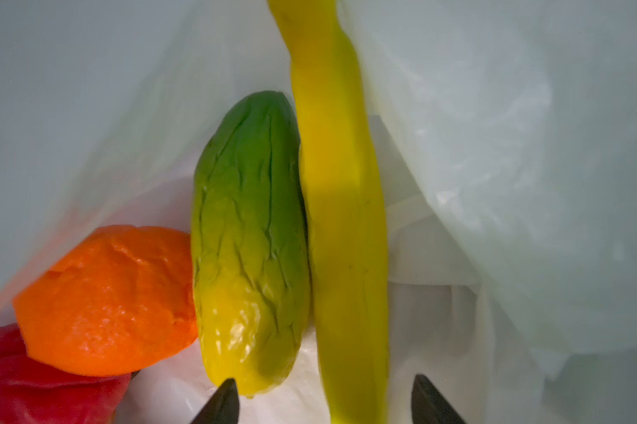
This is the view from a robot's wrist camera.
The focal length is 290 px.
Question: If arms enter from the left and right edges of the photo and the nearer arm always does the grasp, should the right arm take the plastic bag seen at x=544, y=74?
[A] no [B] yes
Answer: B

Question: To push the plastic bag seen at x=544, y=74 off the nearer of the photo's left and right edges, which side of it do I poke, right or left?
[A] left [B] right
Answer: A

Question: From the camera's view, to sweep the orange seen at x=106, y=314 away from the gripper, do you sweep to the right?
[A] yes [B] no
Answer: B

